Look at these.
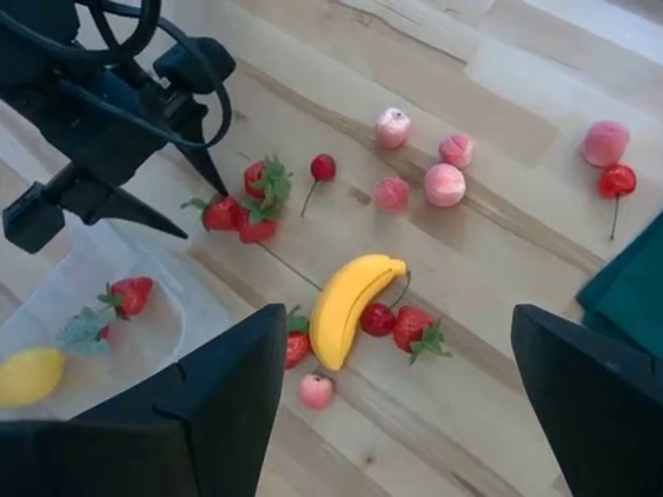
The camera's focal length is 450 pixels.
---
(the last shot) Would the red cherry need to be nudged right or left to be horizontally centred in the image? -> left
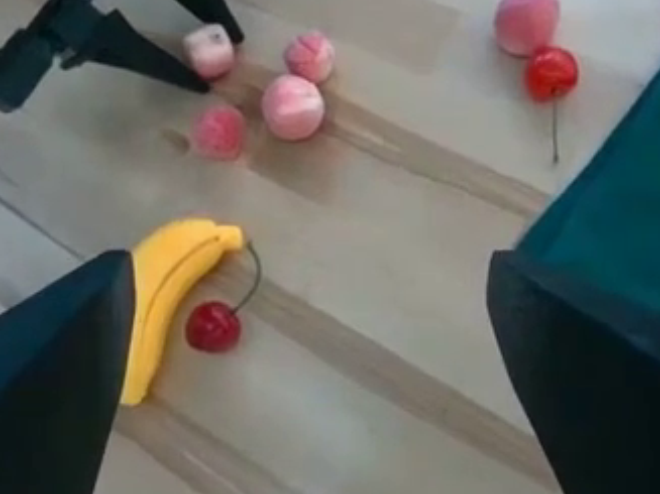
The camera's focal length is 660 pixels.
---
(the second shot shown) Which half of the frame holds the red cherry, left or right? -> right
